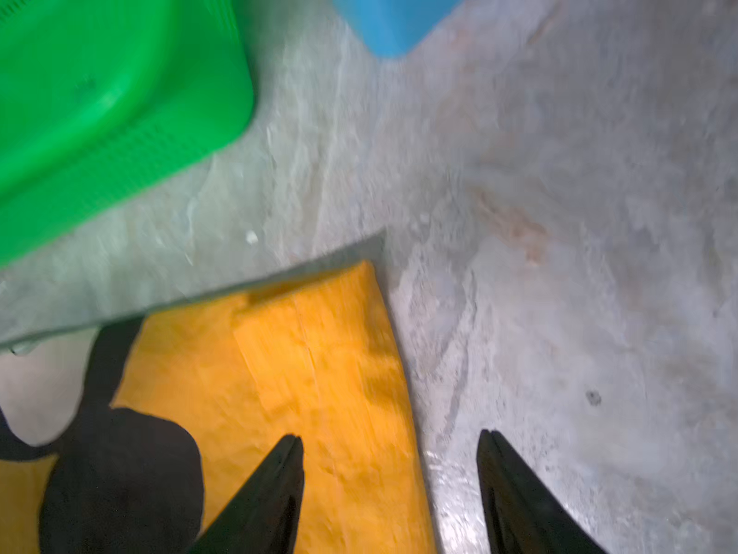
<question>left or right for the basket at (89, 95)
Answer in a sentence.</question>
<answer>Measured against the claw, the basket lies left.</answer>
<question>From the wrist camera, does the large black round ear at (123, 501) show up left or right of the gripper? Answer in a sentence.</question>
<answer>To reach the large black round ear at (123, 501), the hand has to go left.</answer>
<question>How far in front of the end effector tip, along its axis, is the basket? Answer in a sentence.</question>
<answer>Looking down the gripper's axis, the fingertips are behind the basket by 103mm.</answer>
